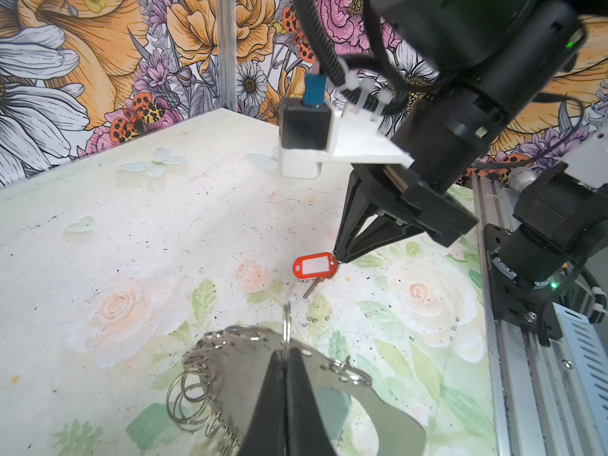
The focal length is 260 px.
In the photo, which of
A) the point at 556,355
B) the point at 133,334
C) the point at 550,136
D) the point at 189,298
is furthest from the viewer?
the point at 550,136

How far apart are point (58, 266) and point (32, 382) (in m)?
0.13

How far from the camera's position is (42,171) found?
449 mm

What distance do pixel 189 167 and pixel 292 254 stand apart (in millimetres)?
290

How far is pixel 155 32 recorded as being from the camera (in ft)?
1.77

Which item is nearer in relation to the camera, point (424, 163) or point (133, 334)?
point (424, 163)

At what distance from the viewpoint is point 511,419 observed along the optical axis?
27.1cm

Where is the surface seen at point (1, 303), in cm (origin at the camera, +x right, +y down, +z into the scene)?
(-32.5, 7.6, 25.5)

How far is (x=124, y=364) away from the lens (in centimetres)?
23.6

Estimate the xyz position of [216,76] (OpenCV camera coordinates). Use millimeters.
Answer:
(-270, -437, 756)

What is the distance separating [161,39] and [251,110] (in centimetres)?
30.6

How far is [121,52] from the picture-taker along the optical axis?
0.49 metres

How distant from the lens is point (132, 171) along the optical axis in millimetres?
458

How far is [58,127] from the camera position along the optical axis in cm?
44.3

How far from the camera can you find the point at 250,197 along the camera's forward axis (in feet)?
1.50

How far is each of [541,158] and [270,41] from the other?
69.7cm

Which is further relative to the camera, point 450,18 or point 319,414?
point 450,18
